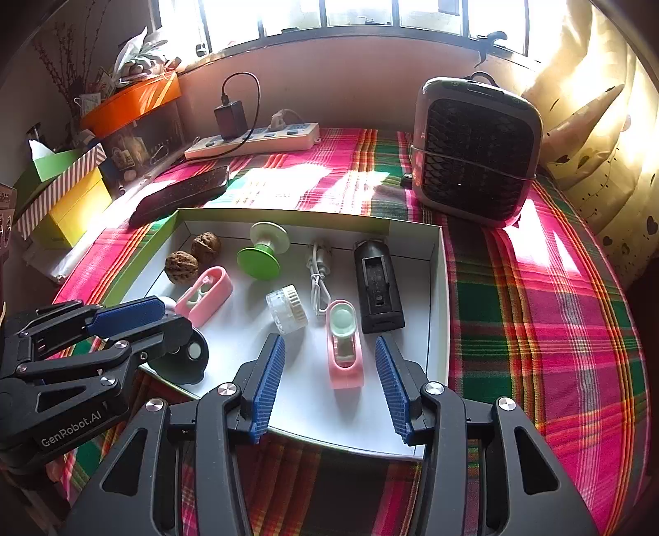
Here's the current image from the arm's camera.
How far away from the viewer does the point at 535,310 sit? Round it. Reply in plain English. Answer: Roughly 15 cm from the viewpoint.
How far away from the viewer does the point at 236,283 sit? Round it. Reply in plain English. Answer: Roughly 19 cm from the viewpoint.
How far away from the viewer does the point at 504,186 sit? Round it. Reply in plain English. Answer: Roughly 17 cm from the viewpoint.
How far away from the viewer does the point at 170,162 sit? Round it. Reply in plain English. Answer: Roughly 46 cm from the viewpoint.
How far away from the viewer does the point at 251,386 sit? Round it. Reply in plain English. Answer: Roughly 8 cm from the viewpoint.
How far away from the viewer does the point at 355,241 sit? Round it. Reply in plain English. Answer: Roughly 19 cm from the viewpoint.
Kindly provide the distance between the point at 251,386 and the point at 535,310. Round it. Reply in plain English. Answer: ~21 cm
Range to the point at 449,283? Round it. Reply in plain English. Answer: Roughly 18 cm from the viewpoint.
